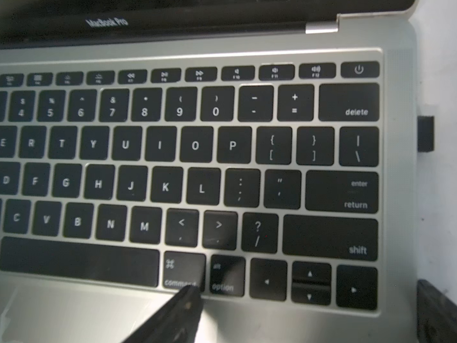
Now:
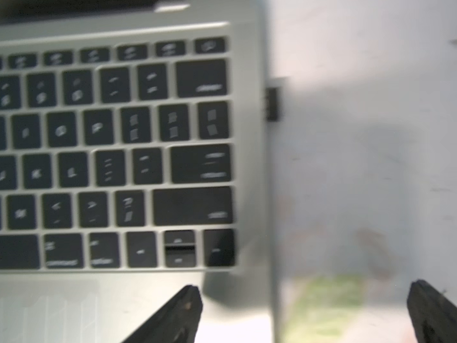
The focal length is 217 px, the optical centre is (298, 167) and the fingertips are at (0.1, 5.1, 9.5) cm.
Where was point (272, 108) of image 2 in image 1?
[423, 140]
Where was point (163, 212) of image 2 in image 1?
[296, 240]
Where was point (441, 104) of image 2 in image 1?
out of view
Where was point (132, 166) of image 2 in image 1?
[264, 188]
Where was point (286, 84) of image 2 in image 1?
[437, 115]
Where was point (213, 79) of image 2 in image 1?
[361, 104]
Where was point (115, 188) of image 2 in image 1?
[245, 210]
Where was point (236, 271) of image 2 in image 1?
[376, 317]
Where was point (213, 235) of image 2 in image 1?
[351, 272]
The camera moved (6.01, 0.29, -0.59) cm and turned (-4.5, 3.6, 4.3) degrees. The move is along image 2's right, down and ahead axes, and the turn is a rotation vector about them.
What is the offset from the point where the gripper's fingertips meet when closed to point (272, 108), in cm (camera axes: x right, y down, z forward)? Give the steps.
Same point in image 1: (423, 140)
Lens distortion: small
Without the rotation = (423, 140) rotated by (4.5, -3.6, -4.3) degrees = (404, 115)
Disparity in x = 404 − 272 = 132 px
Pixels from centre = 404 − 298 = 106 px
Depth = (focal length × move right − pixels from centre × move ahead) / disparity = (217 × 6.01 − 106 × (-0.59)) / 132 = (1304.17 − (-62.54)) / 132 = 1366.71 / 132 = 10.4 cm
Right of the camera ≈ -1.2 cm
Down from the camera ≈ -2.6 cm
From the fingertips = (right, down, depth) − fingertips = (-1.2, -2.6, 10.4) − (0.1, 5.1, 9.5) = (-1.3, -7.7, 0.9) cm
Between the fingers? no
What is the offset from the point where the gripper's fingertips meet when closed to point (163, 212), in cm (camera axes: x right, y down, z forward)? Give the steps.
Same point in image 1: (296, 240)
Lens distortion: small
Without the rotation = (296, 240) rotated by (4.5, -3.6, -4.3) degrees = (287, 222)
Disparity in x = 287 − 163 = 124 px
Pixels from centre = 287 − 298 = -11 px
Depth = (focal length × move right − pixels from centre × move ahead) / disparity = (217 × 6.01 − (-11) × (-0.59)) / 124 = (1304.17 − 6.49) / 124 = 1297.68 / 124 = 10.5 cm
Right of the camera ≈ -6.6 cm
Down from the camera ≈ 2.0 cm
From the fingertips = (right, down, depth) − fingertips = (-6.6, 2.0, 10.5) − (0.1, 5.1, 9.5) = (-6.7, -3.1, 1.0) cm
Between the fingers? no
